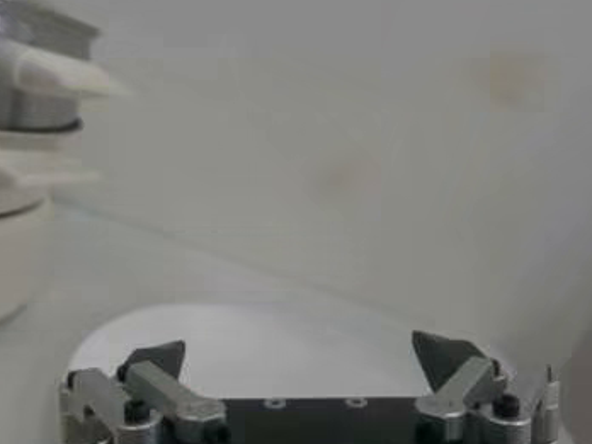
Check if the point at (495, 116) is closer to camera than the point at (375, 373).

no

Is the point at (24, 21) nearer to the camera than the point at (308, 376), or the other way round? Answer in a sentence.

Of the point at (308, 376) and the point at (24, 21), the lower depth value goes to the point at (24, 21).

The point at (36, 109) — depth (centimeters)? Roughly is fine. Answer in a sentence.

Relative to the camera, the point at (36, 109) sits at a depth of 34cm.

distance the point at (375, 373) and the point at (36, 109)
Answer in centimeters. Roughly is fine. Answer in a sentence.

The real-world distance between the point at (375, 373) and the point at (36, 109) is approximately 35cm.

What's the z-distance of the point at (475, 72) from the camera (centimeters)? Roughly is fine. Answer in a sentence.

Relative to the camera, the point at (475, 72) sits at a depth of 68cm.

What's the camera's distance to the point at (548, 123) (centimeters)? Roughly is fine. Answer in a sentence.

From where the picture was taken, the point at (548, 123) is about 69cm away.

